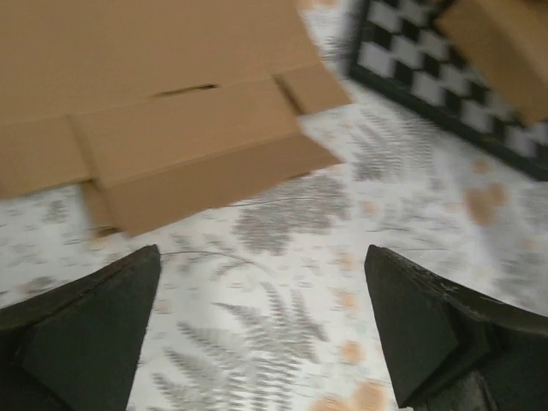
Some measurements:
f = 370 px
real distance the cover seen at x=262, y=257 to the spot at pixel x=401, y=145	211 mm
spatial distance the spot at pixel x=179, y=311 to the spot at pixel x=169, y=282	22 mm
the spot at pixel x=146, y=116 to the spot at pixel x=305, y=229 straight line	163 mm
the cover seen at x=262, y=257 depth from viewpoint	305 mm
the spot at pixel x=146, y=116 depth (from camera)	291 mm
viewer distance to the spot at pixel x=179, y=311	267 mm
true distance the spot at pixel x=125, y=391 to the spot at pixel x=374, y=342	252 mm
